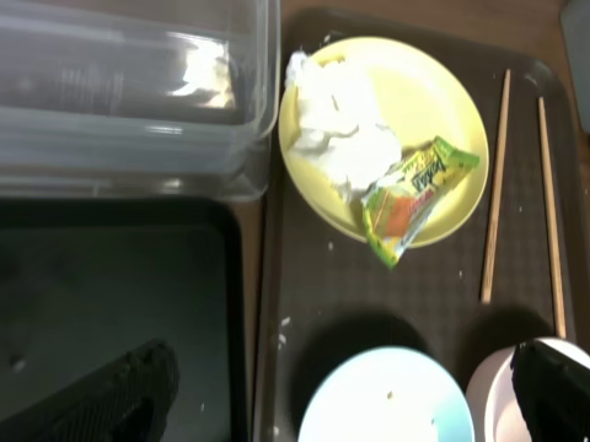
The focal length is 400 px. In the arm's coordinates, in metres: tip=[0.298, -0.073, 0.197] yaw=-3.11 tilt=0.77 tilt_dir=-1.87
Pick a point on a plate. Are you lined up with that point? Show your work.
Plate: pixel (428, 108)
Spot straight below the gripper: (256, 340)
Gap right in the image ~ 0.138 m
Gap up in the image ~ 0.203 m
Image right, in the arm's axes = (cos(yaw), sin(yaw)) = (cos(-3.11), sin(-3.11)) = (-1.000, -0.032)
Image up, in the arm's axes = (-sin(yaw), cos(yaw)) = (0.032, -1.000)
Move = gap right * image right + gap up * image up = 0.138 * (-1.000, -0.032) + 0.203 * (0.032, -1.000) = (-0.132, -0.207) m
Goal = tip + move = (0.298, -0.073) + (-0.132, -0.207) = (0.166, -0.280) m
Distance to move = sqrt((-0.132)**2 + (-0.207)**2) = 0.246 m
Lined up (within 0.02 m)? 0.246 >= 0.02, so no
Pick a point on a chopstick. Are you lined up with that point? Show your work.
Chopstick: pixel (487, 281)
Spot straight below the gripper: (256, 340)
Gap right in the image ~ 0.192 m
Gap up in the image ~ 0.049 m
Image right, in the arm's axes = (cos(yaw), sin(yaw)) = (cos(-3.11), sin(-3.11)) = (-1.000, -0.032)
Image up, in the arm's axes = (-sin(yaw), cos(yaw)) = (0.032, -1.000)
Move = gap right * image right + gap up * image up = 0.192 * (-1.000, -0.032) + 0.049 * (0.032, -1.000) = (-0.190, -0.055) m
Goal = tip + move = (0.298, -0.073) + (-0.190, -0.055) = (0.108, -0.128) m
Distance to move = sqrt((-0.190)**2 + (-0.055)**2) = 0.198 m
Lined up (within 0.02 m)? 0.198 >= 0.02, so no
